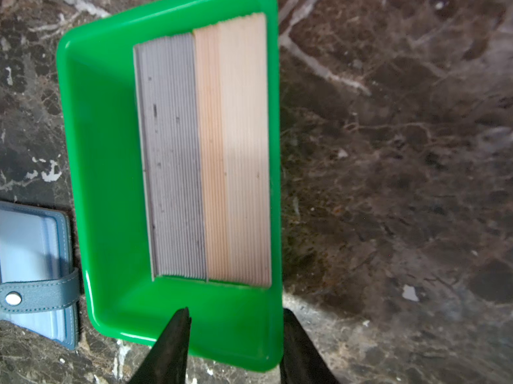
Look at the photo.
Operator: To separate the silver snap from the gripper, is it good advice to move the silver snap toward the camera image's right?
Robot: no
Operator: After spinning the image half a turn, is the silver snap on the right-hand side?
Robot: yes
